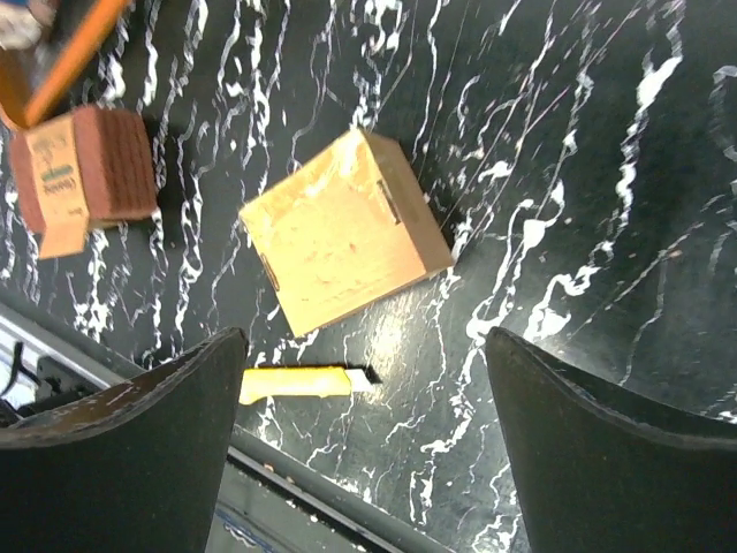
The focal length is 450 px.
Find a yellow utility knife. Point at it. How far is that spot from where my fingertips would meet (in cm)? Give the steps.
Where the fingertips would meet: at (367, 340), depth: about 14.9 cm
Yellow utility knife: at (290, 380), depth: about 38.9 cm
Ahead = object depth - fingertip depth = 38.9 - 14.9 = 24.0 cm
Right of the fingertips: about -6.9 cm
Down from the fingertips: about 6.6 cm
Distance = sqrt(ahead^2 + right^2 + down^2) = sqrt(24.0^2 + (-6.9)^2 + 6.6^2) = 25.8 cm
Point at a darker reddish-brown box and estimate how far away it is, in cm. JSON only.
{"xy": [111, 138], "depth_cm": 40.9}
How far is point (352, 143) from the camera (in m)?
0.284
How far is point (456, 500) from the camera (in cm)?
34.7
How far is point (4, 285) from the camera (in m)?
0.600
